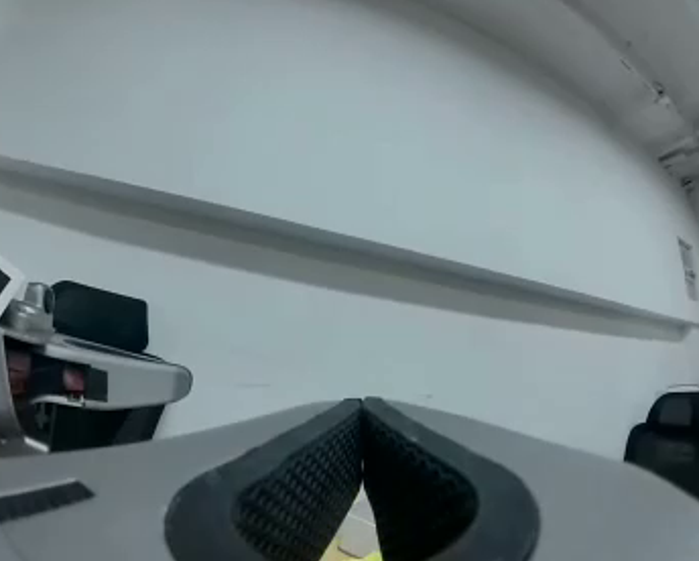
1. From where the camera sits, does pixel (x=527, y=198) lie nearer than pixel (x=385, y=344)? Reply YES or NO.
NO
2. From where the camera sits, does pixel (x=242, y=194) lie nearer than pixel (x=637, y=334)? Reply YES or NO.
YES
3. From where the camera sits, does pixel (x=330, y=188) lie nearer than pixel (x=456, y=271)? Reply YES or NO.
YES
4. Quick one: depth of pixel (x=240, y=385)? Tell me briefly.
About 95.6 cm.
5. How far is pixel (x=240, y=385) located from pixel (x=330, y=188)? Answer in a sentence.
They're about 71.8 cm apart.
